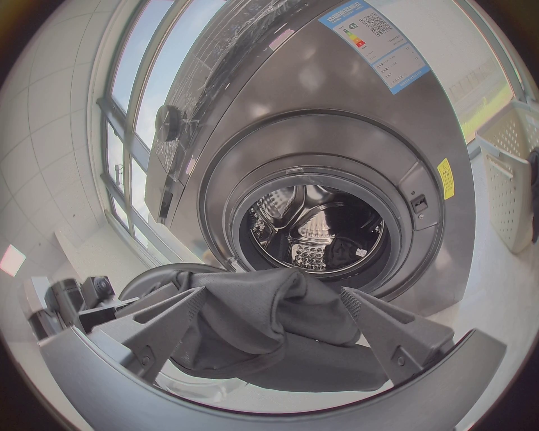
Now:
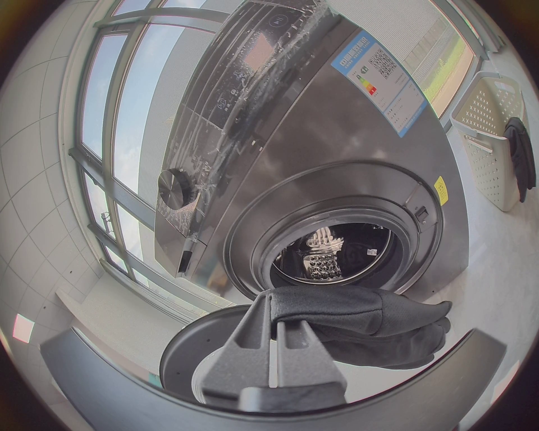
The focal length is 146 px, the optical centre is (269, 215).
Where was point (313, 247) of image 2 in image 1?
[304, 237]
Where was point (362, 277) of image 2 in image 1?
[342, 274]
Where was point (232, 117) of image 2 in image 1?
[221, 59]
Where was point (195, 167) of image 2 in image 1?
[186, 103]
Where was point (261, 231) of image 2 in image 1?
[235, 180]
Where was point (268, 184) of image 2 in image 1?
[244, 123]
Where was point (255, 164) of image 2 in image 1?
[234, 102]
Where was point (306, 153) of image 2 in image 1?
[284, 95]
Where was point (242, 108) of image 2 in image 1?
[230, 51]
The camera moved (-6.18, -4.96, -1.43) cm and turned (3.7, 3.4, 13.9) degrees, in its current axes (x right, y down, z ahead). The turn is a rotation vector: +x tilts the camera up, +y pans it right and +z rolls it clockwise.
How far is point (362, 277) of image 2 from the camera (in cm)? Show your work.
In image 1: (342, 274)
Lens distortion: too large to triangulate
Estimated depth ≈ 35.8 cm
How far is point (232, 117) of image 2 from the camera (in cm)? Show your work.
In image 1: (221, 59)
Lens distortion: too large to triangulate
Estimated depth ≈ 12.7 cm
